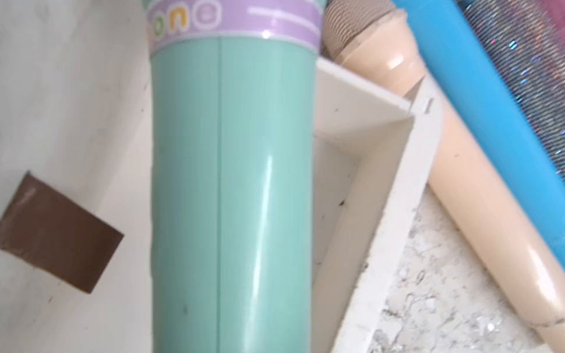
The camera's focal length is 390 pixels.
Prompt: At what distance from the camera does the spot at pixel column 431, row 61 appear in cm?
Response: 24 cm

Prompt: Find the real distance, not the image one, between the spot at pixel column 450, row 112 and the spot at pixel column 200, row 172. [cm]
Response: 19 cm

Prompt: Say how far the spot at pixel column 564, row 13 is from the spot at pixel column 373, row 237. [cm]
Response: 19 cm

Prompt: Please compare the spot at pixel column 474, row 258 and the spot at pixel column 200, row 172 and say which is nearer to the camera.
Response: The spot at pixel column 200, row 172

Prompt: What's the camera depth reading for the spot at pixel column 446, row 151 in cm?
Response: 23 cm

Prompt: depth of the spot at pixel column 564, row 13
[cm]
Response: 25 cm

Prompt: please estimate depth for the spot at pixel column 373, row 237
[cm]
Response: 17 cm

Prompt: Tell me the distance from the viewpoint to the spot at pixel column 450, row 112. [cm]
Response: 23 cm

